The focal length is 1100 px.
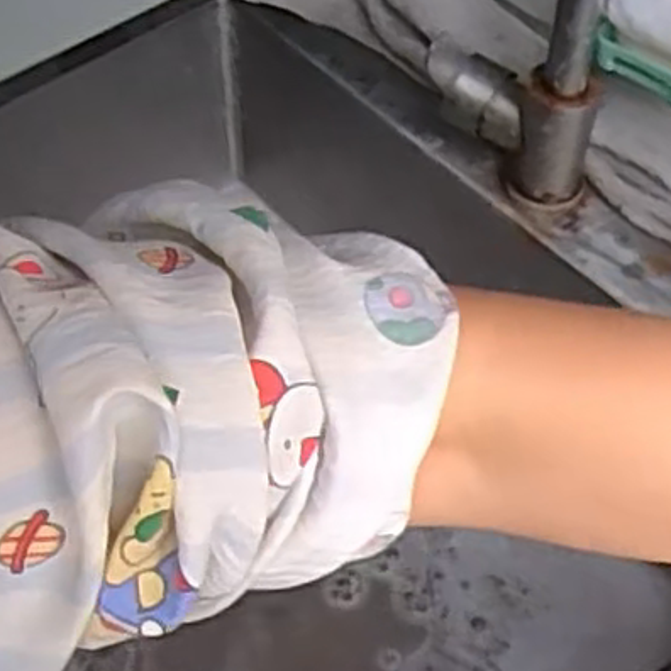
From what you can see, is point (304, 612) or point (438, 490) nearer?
point (438, 490)

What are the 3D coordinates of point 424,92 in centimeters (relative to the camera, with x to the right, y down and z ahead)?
(5.8, -15.9, 71.0)

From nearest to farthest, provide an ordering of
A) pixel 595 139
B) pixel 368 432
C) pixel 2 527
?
pixel 2 527
pixel 368 432
pixel 595 139

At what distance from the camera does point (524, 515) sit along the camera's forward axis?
30.7cm

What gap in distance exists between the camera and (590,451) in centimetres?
28.6

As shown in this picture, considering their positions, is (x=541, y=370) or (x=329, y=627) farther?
(x=329, y=627)

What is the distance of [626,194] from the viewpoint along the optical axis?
63.7 centimetres

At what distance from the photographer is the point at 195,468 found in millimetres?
221

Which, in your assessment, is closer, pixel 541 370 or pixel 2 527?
pixel 2 527

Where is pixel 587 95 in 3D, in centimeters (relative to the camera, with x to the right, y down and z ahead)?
(13.5, -12.9, 58.5)

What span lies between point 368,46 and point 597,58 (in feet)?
0.652

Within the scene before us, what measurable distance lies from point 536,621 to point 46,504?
0.533m

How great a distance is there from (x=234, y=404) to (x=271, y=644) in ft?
1.590

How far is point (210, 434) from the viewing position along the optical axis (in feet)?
0.729

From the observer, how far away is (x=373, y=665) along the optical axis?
0.683m

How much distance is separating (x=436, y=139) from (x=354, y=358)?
0.445 meters

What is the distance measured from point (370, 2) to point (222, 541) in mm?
567

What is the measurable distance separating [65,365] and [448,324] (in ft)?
0.324

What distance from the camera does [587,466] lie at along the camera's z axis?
28.9cm

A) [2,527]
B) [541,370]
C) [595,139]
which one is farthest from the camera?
[595,139]

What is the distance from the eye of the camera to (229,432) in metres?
0.224

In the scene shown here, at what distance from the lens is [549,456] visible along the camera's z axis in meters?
0.289

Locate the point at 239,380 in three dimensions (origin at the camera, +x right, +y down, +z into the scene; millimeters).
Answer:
(-20, 9, 228)
